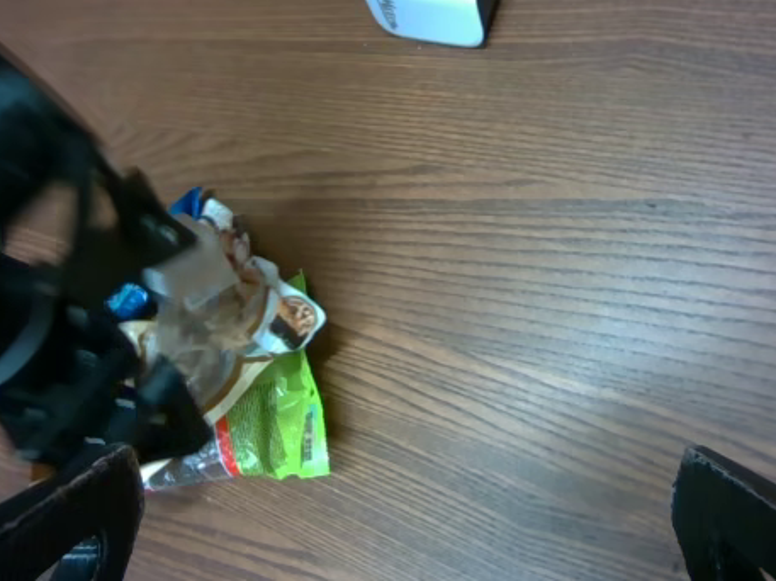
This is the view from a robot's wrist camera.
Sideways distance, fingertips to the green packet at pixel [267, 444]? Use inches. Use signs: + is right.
-3.7
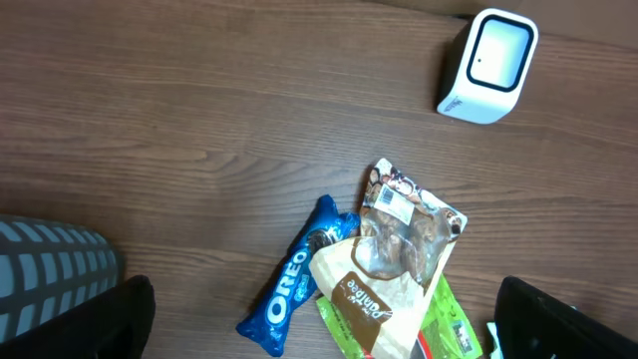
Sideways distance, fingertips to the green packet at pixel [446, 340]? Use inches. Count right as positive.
+6.2
